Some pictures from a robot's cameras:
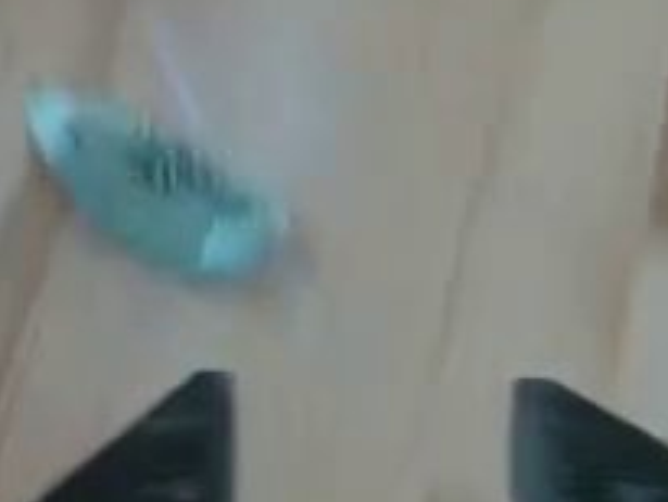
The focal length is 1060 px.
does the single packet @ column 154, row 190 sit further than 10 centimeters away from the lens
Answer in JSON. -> {"value": true}
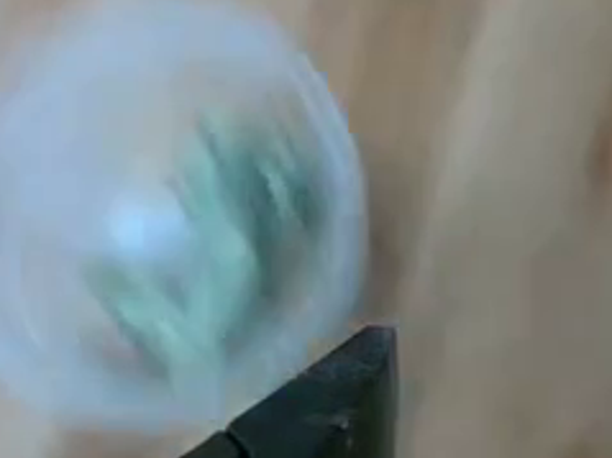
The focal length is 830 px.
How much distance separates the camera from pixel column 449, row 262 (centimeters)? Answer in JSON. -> {"value_cm": 24.3}
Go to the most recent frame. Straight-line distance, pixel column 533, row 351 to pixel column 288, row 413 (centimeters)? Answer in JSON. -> {"value_cm": 16.5}
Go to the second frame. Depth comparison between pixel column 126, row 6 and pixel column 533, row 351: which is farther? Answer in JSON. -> {"value": "pixel column 126, row 6"}
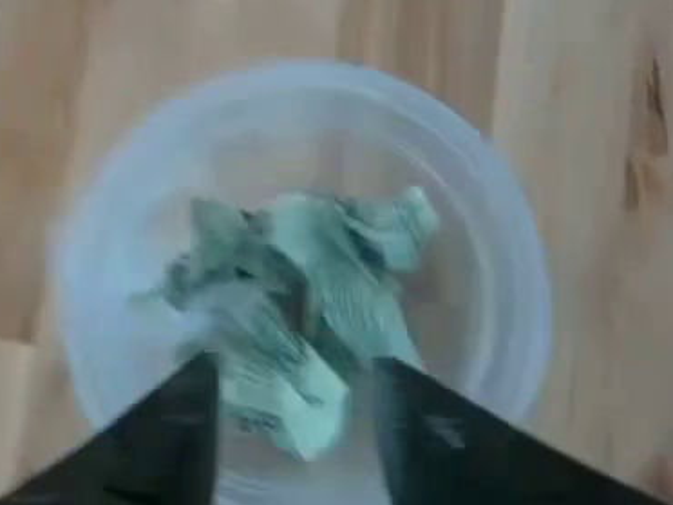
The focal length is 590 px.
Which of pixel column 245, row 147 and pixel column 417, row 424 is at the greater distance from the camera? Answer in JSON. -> {"value": "pixel column 245, row 147"}
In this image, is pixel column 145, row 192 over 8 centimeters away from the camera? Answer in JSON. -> {"value": true}
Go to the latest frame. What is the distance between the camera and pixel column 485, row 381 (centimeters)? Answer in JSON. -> {"value_cm": 18.5}
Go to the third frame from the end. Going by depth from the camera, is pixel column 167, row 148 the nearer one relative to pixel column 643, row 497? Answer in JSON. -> {"value": false}
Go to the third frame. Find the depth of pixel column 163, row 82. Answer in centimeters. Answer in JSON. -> {"value_cm": 18.8}
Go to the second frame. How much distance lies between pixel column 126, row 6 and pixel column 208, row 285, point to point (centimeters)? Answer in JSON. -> {"value_cm": 9.9}
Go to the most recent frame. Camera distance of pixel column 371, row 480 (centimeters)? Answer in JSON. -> {"value_cm": 17.3}
